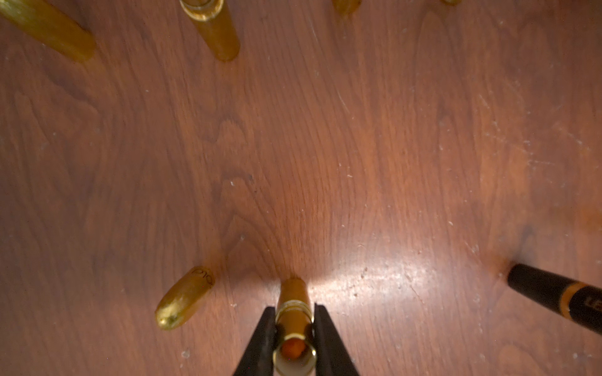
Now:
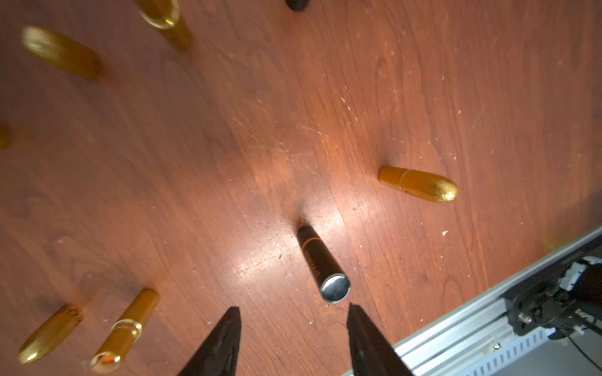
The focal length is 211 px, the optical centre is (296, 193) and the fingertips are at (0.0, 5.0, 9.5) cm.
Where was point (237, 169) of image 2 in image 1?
[462, 159]
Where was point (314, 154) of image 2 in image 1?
[565, 169]
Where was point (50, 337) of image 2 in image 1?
[189, 302]
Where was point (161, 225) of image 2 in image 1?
[347, 200]
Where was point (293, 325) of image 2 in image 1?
out of view
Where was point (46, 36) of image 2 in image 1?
out of view
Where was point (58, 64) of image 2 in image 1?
out of view
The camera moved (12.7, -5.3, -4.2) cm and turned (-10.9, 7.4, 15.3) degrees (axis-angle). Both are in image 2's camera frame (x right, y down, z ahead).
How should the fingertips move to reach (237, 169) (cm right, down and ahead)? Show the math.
Same point in image 1: (462, 159)
Lens distortion: small
With the camera's turn undone = (462, 159) rotated by (10.9, -7.4, -15.3) degrees = (412, 82)
Disparity in x = 412 - 237 = 175 px
Pixels from centre = 412 - 296 = 116 px
Depth = (focal length * move right - pixels from centre * move ahead) / disparity = (211 * 12.7 - 116 * (-4.2)) / 175 = (2679.7 - (-487.2)) / 175 = 3166.9 / 175 = 18.1 cm
Right of the camera ~ -5.1 cm
Down from the camera ~ -1.9 cm
Offset = (right, down, depth) - fingertips = (-5.1, -1.9, 18.1) - (0.0, 5.0, 9.5) = (-5.1, -6.9, 8.6) cm
If I closed now, would that point be between the fingertips? no
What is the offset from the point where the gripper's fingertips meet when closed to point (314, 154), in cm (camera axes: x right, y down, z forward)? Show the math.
Same point in image 1: (565, 169)
Lens distortion: small
With the camera's turn undone = (565, 169) rotated by (10.9, -7.4, -15.3) degrees = (499, 71)
Disparity in x = 499 - 314 = 185 px
Pixels from centre = 499 - 296 = 203 px
Depth = (focal length * move right - pixels from centre * move ahead) / disparity = (211 * 12.7 - 203 * (-4.2)) / 185 = (2679.7 - (-852.6)) / 185 = 3532.3 / 185 = 19.1 cm
Right of the camera ~ 1.7 cm
Down from the camera ~ -3.2 cm
Offset = (right, down, depth) - fingertips = (1.7, -3.2, 19.1) - (0.0, 5.0, 9.5) = (1.7, -8.2, 9.6) cm
If I closed now, would that point be between the fingertips? no
